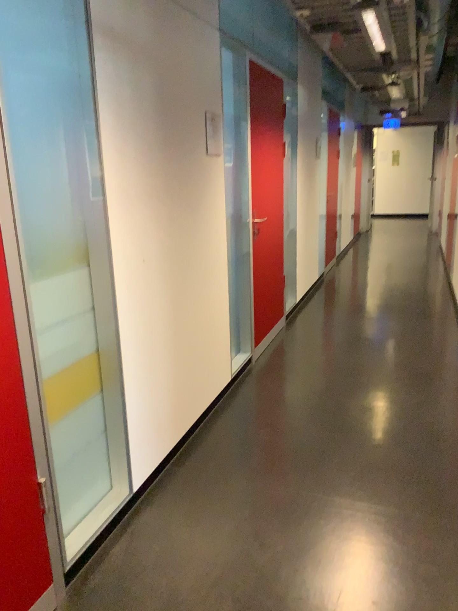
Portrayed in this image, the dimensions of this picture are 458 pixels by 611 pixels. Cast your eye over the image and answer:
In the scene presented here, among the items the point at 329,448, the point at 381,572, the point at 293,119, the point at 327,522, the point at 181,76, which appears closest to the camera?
the point at 381,572

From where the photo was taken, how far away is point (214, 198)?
2963mm

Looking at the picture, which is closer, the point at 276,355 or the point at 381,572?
the point at 381,572

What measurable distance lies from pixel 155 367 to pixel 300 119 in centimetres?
321

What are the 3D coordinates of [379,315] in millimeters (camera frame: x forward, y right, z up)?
(4953, 1477, -159)

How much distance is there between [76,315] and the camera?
1.92 metres

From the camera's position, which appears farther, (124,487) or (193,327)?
(193,327)

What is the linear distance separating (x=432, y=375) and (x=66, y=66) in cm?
294

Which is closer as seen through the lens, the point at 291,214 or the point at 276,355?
the point at 276,355

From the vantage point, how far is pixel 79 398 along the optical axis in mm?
1966

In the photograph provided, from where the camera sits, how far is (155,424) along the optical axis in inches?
92.0

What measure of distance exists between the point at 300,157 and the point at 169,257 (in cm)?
278

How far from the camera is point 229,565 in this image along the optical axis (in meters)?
1.89

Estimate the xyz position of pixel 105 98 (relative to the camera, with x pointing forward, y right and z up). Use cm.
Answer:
(187, -45, 74)

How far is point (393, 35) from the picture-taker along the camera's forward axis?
363cm

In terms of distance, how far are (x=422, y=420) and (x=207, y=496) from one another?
1.36 metres

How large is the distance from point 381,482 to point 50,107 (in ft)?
6.90

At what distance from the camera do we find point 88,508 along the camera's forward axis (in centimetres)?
205

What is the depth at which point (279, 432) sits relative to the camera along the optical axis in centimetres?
284

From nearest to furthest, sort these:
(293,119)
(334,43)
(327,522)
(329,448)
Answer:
(327,522) → (329,448) → (334,43) → (293,119)

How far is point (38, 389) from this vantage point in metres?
1.58

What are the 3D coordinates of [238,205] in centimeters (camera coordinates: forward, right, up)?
(348, 7, 64)

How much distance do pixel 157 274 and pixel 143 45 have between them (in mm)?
939
